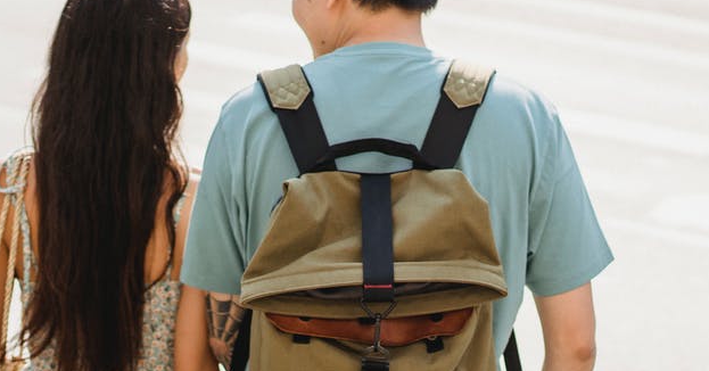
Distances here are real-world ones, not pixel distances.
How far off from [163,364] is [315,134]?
27.0 inches

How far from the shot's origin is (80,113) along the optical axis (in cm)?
238

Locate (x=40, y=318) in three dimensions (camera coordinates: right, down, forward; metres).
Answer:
(-0.59, 0.25, 2.39)

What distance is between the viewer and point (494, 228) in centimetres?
211

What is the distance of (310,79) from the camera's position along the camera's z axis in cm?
206

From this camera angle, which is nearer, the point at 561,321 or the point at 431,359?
the point at 431,359

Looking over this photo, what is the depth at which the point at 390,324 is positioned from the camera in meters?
1.84

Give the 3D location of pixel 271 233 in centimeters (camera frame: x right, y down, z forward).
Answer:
(-12, 7, 185)

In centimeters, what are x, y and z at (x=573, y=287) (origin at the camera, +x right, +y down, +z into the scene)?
(39, 18, 222)

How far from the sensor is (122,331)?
7.78 feet

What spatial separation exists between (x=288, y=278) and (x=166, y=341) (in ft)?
2.24

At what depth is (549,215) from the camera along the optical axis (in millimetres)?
2175

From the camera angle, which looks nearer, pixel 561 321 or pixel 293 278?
pixel 293 278

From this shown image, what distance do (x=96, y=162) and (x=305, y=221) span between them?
2.16 ft

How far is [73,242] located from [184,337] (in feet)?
0.89

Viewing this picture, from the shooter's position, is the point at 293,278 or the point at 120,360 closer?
the point at 293,278

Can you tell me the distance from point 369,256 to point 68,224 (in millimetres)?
782

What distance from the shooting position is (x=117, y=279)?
237 centimetres

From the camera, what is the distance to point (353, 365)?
1830 mm

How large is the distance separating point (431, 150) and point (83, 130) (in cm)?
74

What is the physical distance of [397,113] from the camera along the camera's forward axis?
203 cm
